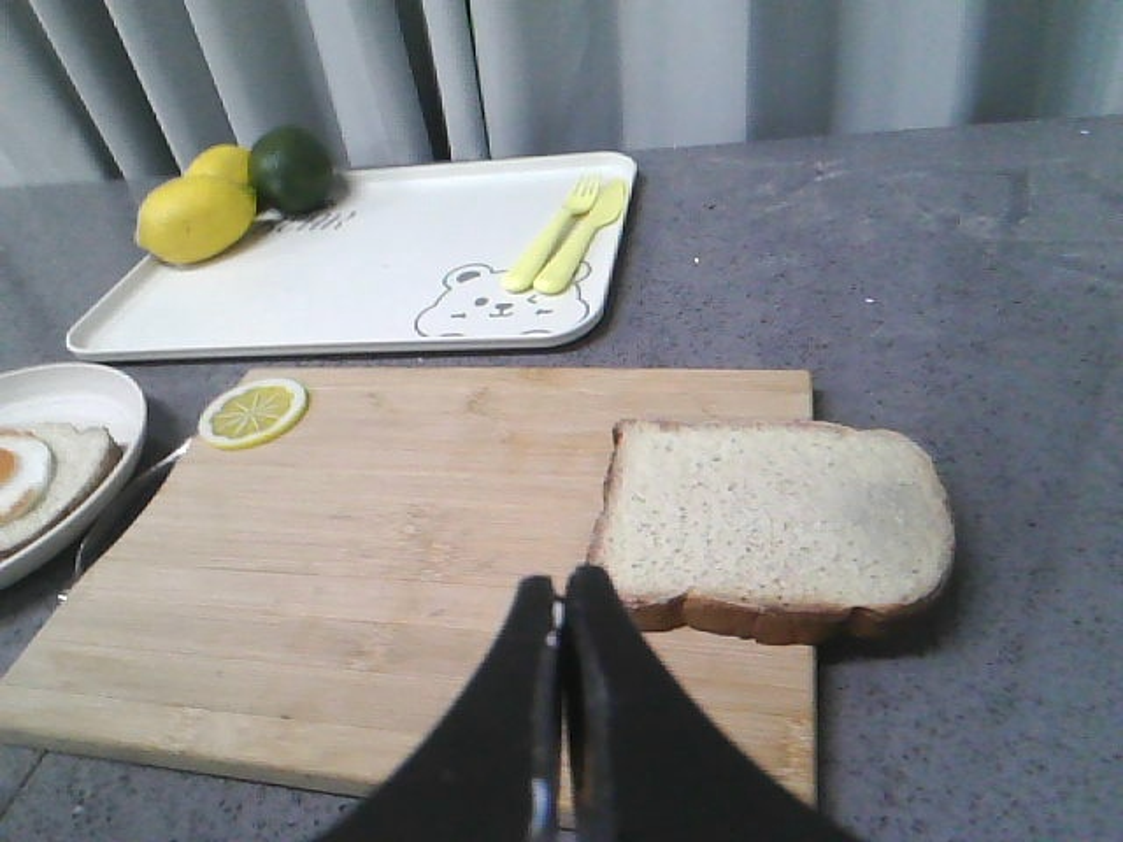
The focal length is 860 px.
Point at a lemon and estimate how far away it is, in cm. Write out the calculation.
Position in the image: (258, 411)
Edges: (201, 433), (306, 394)
Size in the image = √((306 - 201)² + (433 - 394)²) = 112 px
True size ≈ 5.8 cm
Distance from the camera = focal length · true size / size in the image = 860 · 5.8 / 112 = 44.5 cm
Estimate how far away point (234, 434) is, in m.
0.46
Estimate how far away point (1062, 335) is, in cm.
45.6
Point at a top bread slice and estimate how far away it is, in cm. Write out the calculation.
Position in the image: (790, 530)
Edges: (593, 532), (951, 532)
Size in the image = 951 - 593 = 358 px
True size ≈ 13.6 cm
Distance from the camera = focal length · true size / size in the image = 860 · 13.6 / 358 = 32.7 cm
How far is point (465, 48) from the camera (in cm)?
72.0
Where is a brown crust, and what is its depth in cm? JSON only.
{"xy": [813, 623], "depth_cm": 30.9}
